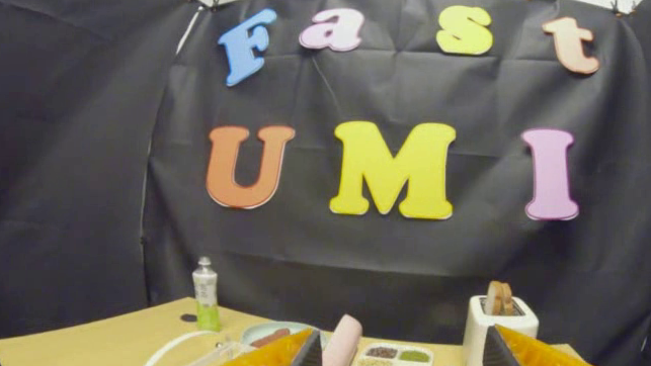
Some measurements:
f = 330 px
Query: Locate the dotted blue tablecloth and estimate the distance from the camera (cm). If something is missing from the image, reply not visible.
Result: not visible
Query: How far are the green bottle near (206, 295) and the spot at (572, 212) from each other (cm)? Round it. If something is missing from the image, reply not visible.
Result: about 98cm
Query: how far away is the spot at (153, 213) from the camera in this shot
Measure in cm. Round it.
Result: about 107cm
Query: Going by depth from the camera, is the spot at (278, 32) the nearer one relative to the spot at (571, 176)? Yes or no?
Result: no
